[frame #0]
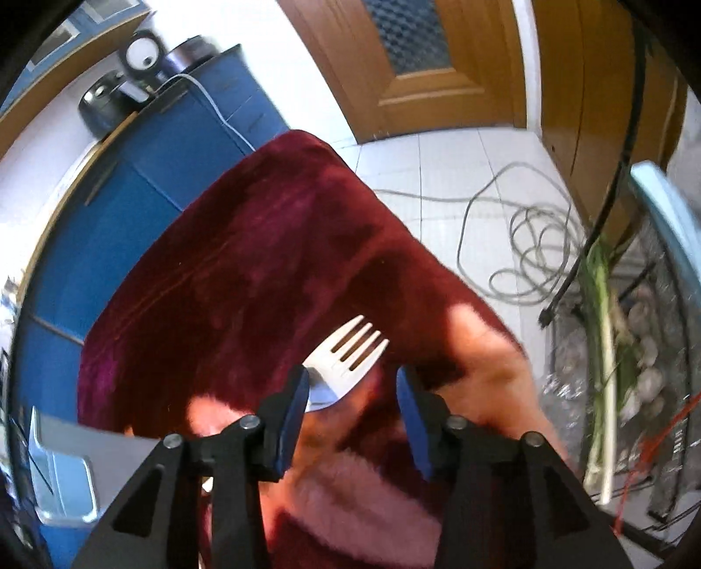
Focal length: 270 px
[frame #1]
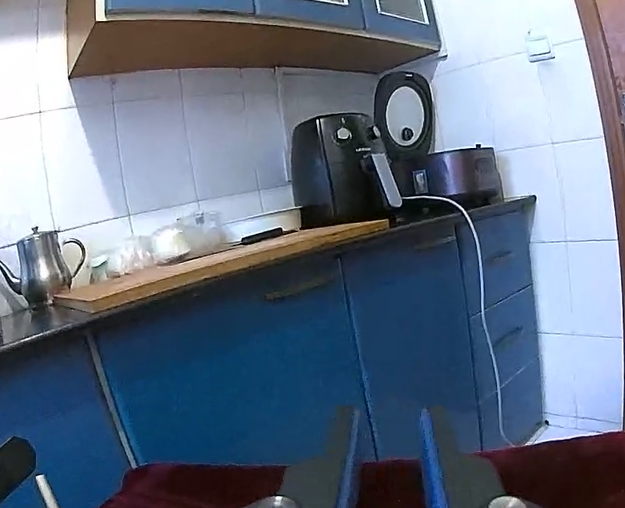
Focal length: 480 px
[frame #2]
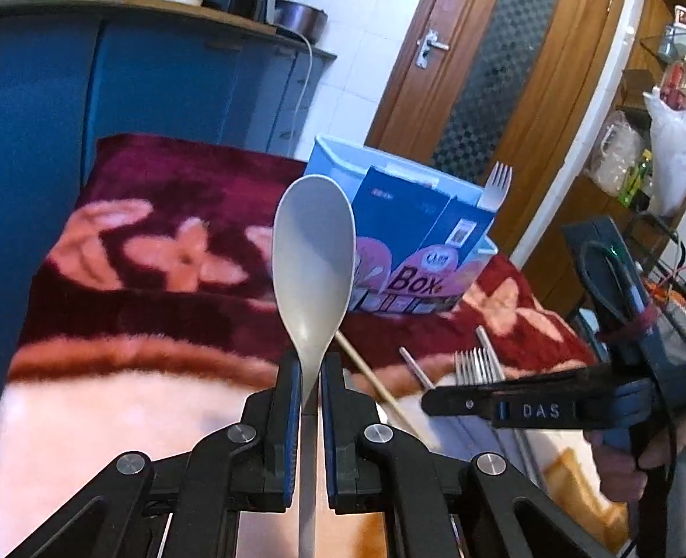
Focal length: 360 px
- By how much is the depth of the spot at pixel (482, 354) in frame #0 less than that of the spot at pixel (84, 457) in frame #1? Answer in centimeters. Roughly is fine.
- 45 centimeters
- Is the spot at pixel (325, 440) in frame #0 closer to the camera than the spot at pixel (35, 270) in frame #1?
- yes
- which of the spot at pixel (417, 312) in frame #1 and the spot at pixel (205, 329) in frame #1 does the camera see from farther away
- the spot at pixel (417, 312) in frame #1
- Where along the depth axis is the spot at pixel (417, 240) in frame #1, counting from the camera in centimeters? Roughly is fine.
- 102 centimeters
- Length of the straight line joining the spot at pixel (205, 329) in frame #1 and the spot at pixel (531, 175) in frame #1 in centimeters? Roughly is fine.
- 108 centimeters
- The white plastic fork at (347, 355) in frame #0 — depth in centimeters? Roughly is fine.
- 13 centimeters
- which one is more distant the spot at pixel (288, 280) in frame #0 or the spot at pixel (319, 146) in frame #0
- the spot at pixel (319, 146) in frame #0
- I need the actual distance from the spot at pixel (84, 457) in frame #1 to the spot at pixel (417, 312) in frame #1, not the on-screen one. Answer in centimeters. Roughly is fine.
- 72 centimeters
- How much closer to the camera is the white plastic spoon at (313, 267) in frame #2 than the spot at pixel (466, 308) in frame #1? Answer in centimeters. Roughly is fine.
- 100 centimeters
